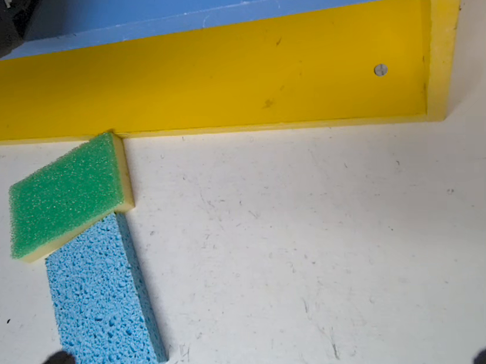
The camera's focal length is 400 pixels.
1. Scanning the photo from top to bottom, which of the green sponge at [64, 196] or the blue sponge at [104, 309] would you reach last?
The blue sponge
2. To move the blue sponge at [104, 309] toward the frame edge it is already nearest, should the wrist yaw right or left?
Right
